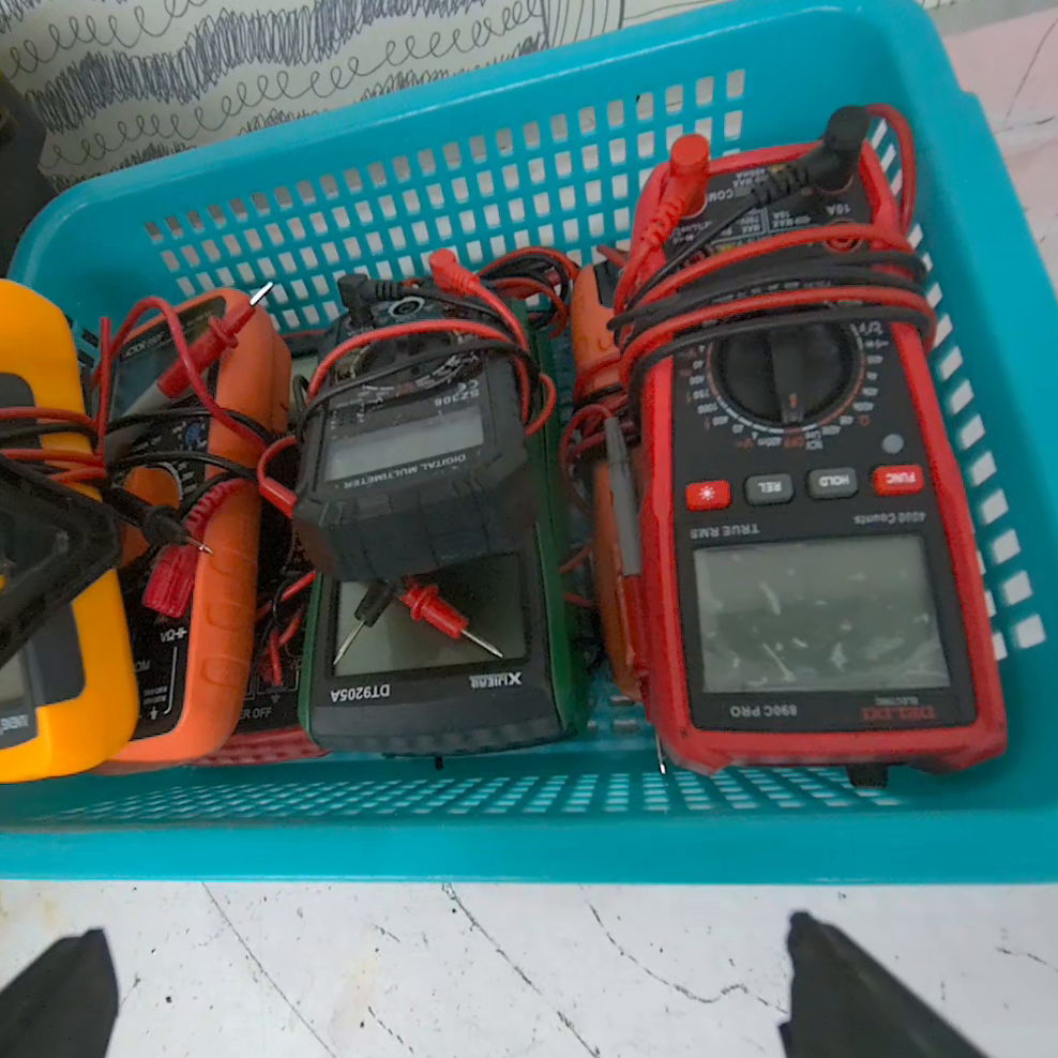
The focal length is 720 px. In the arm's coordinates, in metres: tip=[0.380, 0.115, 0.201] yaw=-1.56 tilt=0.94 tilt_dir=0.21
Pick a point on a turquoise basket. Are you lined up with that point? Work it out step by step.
Turquoise basket: at (531, 821)
Spot straight below the gripper: (571, 950)
Error right in the picture ≈ 0.001 m
Error up in the picture ≈ 0.027 m
Picture right, in the arm's axes = (cos(yaw), sin(yaw)) = (cos(-1.56), sin(-1.56)) = (0.011, -1.000)
Picture up, in the arm's axes = (-sin(yaw), cos(yaw)) = (1.000, 0.011)
Move = error right × picture right + error up × picture up = 0.001 × (0.011, -1.000) + 0.027 × (1.000, 0.011) = (0.027, -0.001) m
New position = tip + move = (0.380, 0.115) + (0.027, -0.001) = (0.407, 0.114) m
Distance to move = √(0.027² + (-0.001)²) = 0.027 m
Lined up (within 0.02 m)? 0.027 ≥ 0.02, so no
